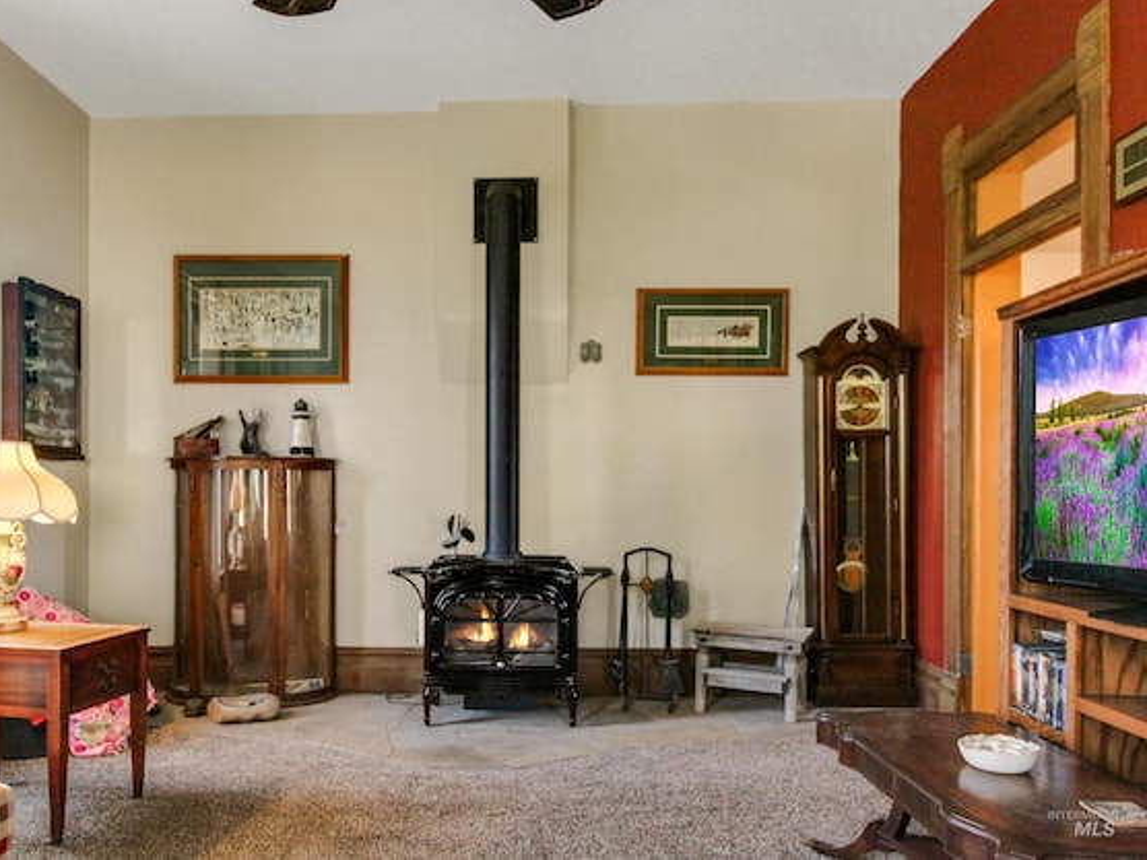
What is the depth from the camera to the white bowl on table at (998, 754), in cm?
210.5
